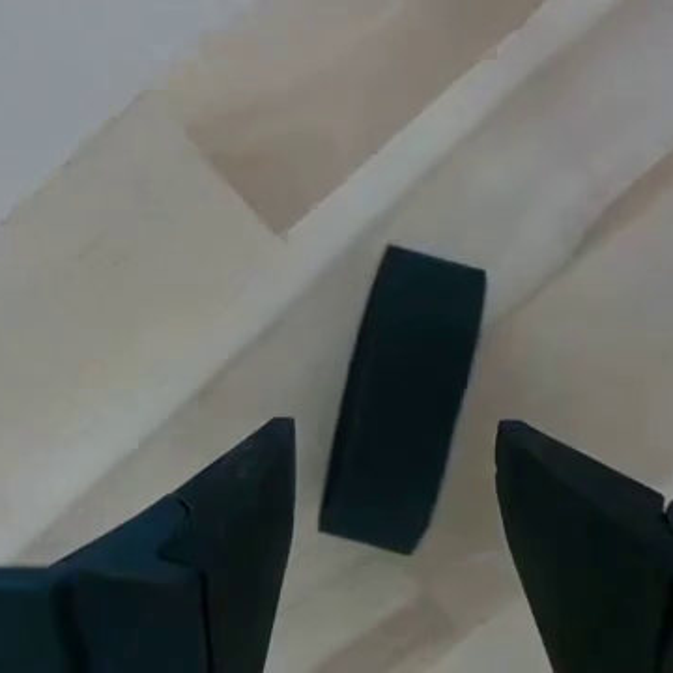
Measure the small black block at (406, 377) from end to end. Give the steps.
Actual size ≈ 5.7 cm
Edges: (364, 541), (438, 259)
Size in pixels = sqrt((438 - 364)^2 + (541 - 259)^2) = 292 px
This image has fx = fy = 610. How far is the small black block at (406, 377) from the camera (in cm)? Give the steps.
Distance from the camera = focal length * actual size / size in pixels = 610 * 5.7 / 292 = 11.9 cm
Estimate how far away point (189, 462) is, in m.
0.136
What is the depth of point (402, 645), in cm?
13.1
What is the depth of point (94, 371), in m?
0.138
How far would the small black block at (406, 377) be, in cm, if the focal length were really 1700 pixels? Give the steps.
Distance from the camera = focal length * actual size / size in pixels = 1700 * 5.7 / 292 = 33.2 cm
